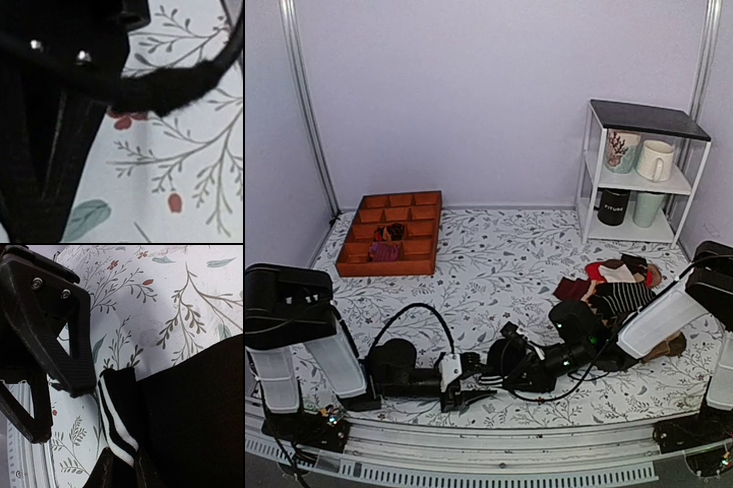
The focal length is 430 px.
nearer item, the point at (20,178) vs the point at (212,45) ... the point at (20,178)
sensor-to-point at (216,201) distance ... 0.163 m
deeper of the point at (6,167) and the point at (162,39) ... the point at (162,39)
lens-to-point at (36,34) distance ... 0.120 m
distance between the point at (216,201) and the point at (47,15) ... 0.095 m
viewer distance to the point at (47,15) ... 0.124 m
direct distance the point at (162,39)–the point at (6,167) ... 0.130 m
